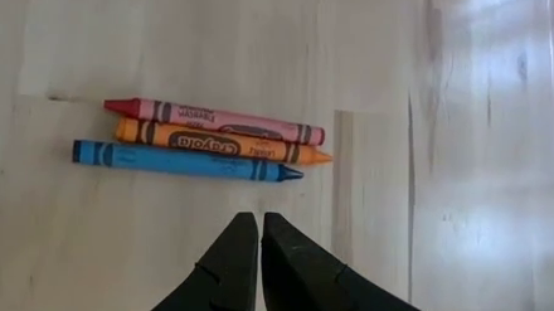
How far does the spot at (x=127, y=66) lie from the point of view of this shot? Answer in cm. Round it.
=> It's about 15 cm away.
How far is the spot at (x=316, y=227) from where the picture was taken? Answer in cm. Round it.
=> Depth: 18 cm.
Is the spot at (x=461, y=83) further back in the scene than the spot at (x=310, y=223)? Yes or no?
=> Yes.
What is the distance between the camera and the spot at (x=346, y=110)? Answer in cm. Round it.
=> It's about 20 cm away.
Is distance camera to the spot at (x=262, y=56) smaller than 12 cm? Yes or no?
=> No.
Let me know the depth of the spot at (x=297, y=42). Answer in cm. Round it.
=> The spot at (x=297, y=42) sits about 19 cm away.
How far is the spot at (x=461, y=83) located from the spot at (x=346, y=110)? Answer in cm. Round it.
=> Approximately 8 cm.
